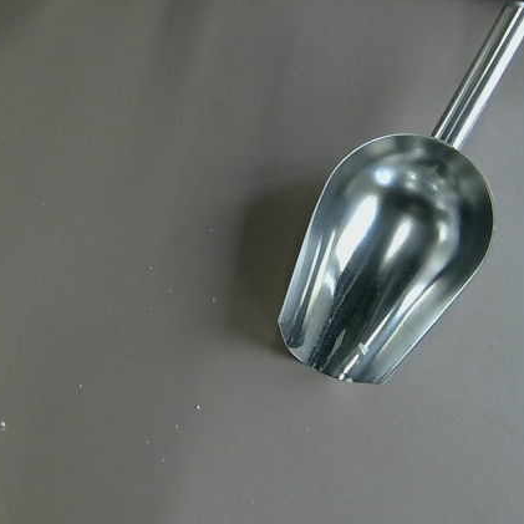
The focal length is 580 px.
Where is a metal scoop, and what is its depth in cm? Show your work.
Pixel: (397, 238)
Edge pixels: (346, 157), (492, 215)
Apparent size = √((492 - 346)² + (215 - 157)²) = 157 px
True size ≈ 8.6 cm
Distance = focal length × true size / apparent size = 580 × 8.6 / 157 = 31.8 cm
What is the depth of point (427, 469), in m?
0.333
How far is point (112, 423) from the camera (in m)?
0.334
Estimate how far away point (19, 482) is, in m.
0.328
